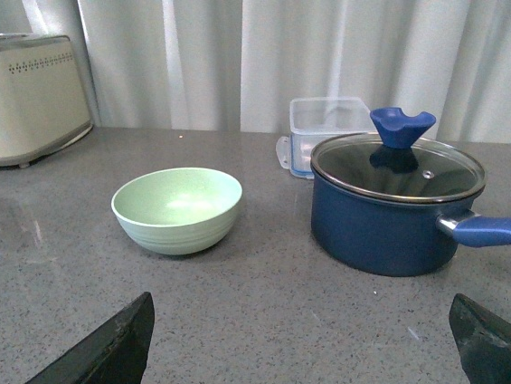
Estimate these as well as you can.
Measured at the fingertips, my distance to the dark blue lidded pot at (392, 204) is 0.23 m.
The side-to-side move that centers the gripper on the green bowl at (177, 209) is 0.12 m left.
The camera sees the green bowl at (177, 209) at a depth of 0.44 m.
